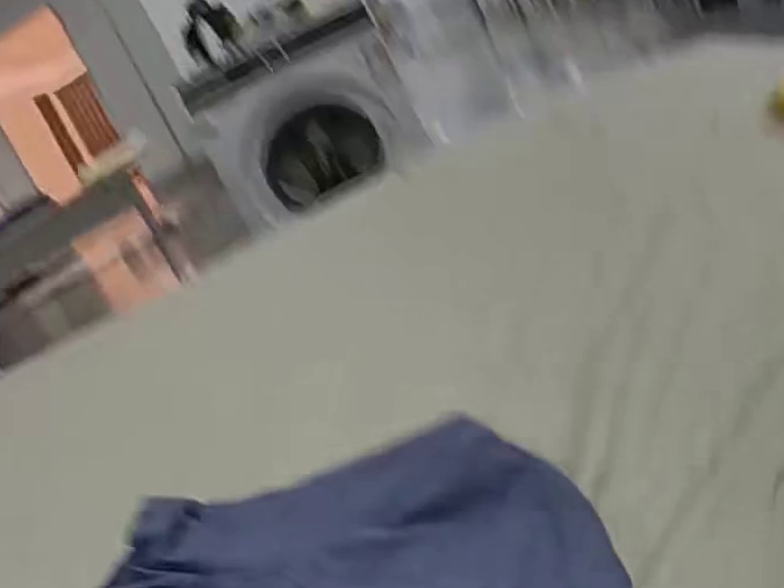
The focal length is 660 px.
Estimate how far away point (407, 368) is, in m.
0.473
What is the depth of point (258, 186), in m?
1.871
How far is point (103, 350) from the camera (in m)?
0.865
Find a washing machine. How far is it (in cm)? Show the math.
Location: (304, 130)
Opposite edges: (218, 172), (400, 81)
Size in the image = √((400 - 218)² + (172 - 81)²) = 203 px
Actual size ≈ 58.4 cm
Depth = focal length · actual size / size in the image = 660 · 58.4 / 203 = 189.9 cm
